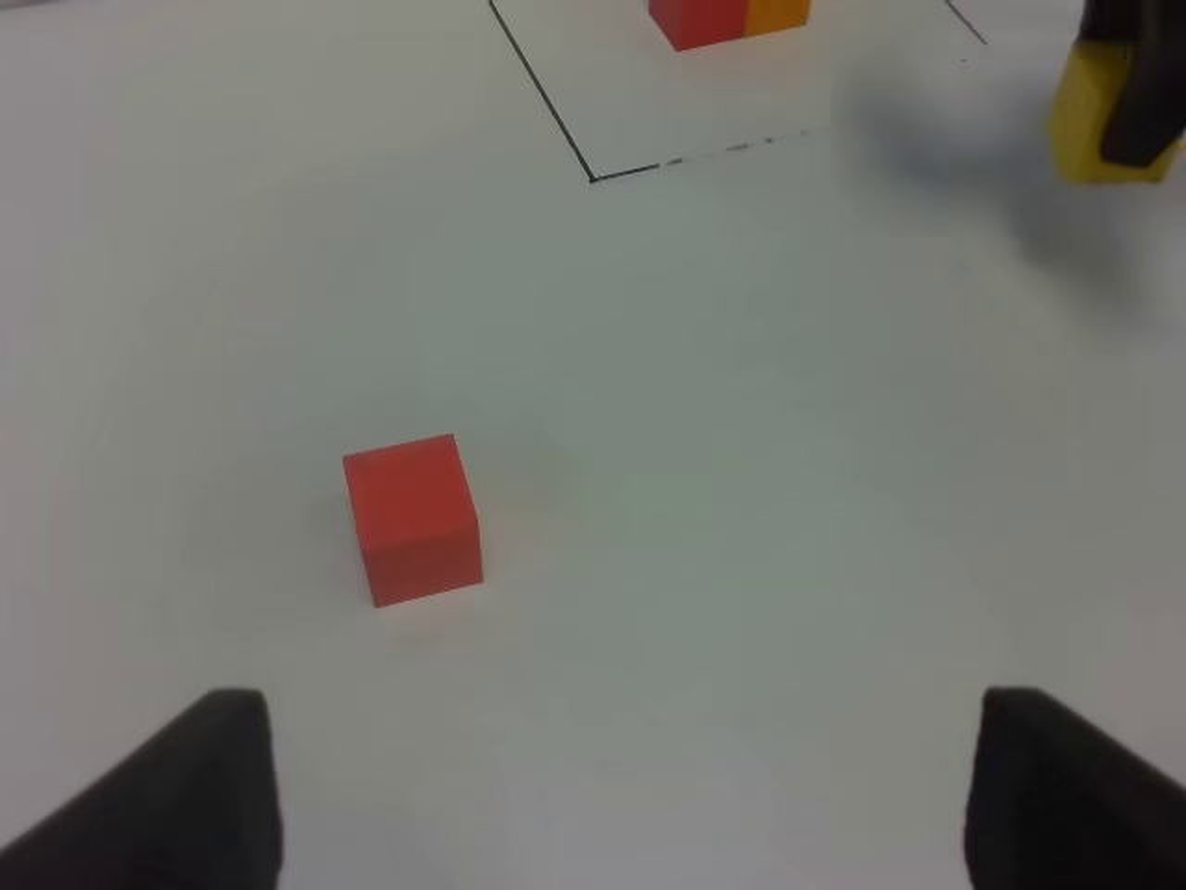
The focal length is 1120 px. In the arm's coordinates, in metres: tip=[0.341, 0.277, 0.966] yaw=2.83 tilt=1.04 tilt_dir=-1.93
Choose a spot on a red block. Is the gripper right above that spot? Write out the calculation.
Red block: at (412, 520)
Where the gripper would land: below the picture
Offset right in the picture ≈ -0.052 m
Offset up in the picture ≈ 0.158 m
Picture right, in the arm's axes = (cos(yaw), sin(yaw)) = (cos(2.83), sin(2.83)) = (-0.952, 0.307)
Picture up, in the arm's axes = (-sin(yaw), cos(yaw)) = (-0.307, -0.952)
Move = offset right · picture right + offset up · picture up = -0.052 · (-0.952, 0.307) + 0.158 · (-0.307, -0.952) = (0.001, -0.166) m
New position = tip + move = (0.341, 0.277) + (0.001, -0.166) = (0.342, 0.111) m
Length of the move = √(0.001² + (-0.166)²) = 0.166 m
Lined up (within 0.02 m)? 0.166 ≥ 0.02, so no
